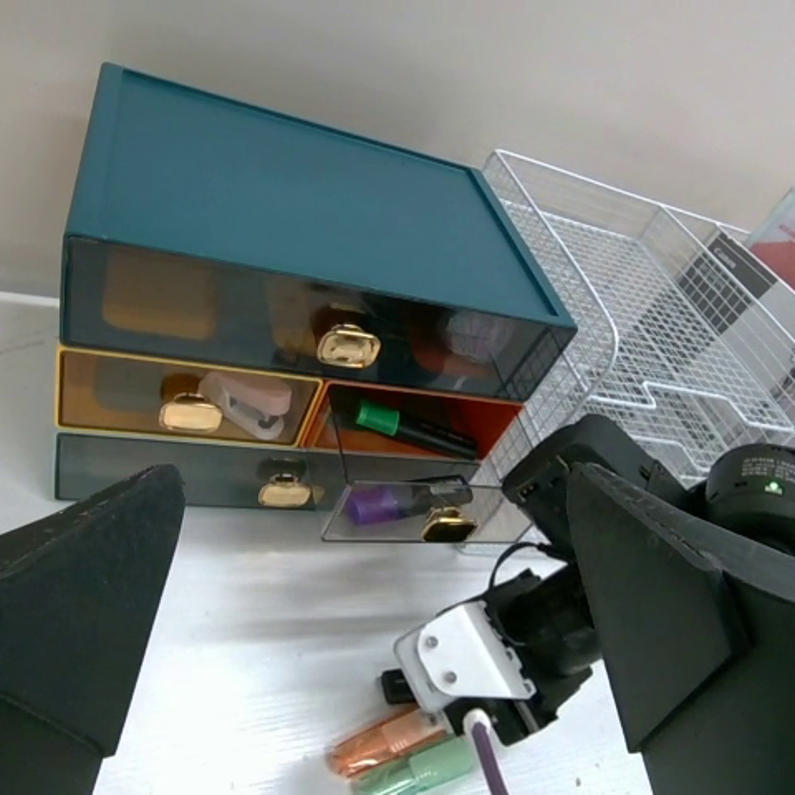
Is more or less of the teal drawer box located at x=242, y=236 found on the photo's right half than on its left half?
less
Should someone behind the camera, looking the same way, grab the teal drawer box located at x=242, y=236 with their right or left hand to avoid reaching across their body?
left
